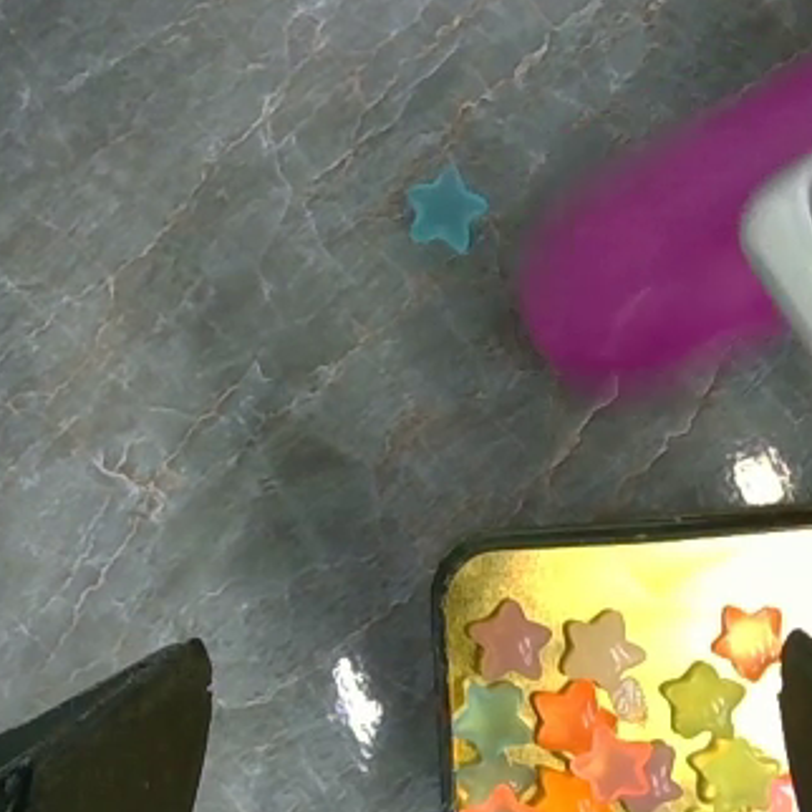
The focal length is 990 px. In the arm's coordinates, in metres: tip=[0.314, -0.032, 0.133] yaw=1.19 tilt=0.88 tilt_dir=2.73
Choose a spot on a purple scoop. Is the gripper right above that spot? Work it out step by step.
Purple scoop: pixel (636, 283)
Where the gripper would land: (481, 609)
Gap right in the image ≈ 0.039 m
Gap up in the image ≈ 0.081 m
Image right, in the arm's axes = (cos(yaw), sin(yaw)) = (cos(1.19), sin(1.19)) = (0.372, 0.928)
Image up, in the arm's axes = (-sin(yaw), cos(yaw)) = (-0.928, 0.372)
Move = gap right * image right + gap up * image up = 0.039 * (0.372, 0.928) + 0.081 * (-0.928, 0.372) = (-0.061, 0.066) m
New position = tip + move = (0.314, -0.032) + (-0.061, 0.066) = (0.253, 0.034) m
Length of the move = sqrt((-0.061)^2 + 0.066^2) = 0.090 m
Lined up (within 0.02 m)? 0.090 >= 0.02, so no
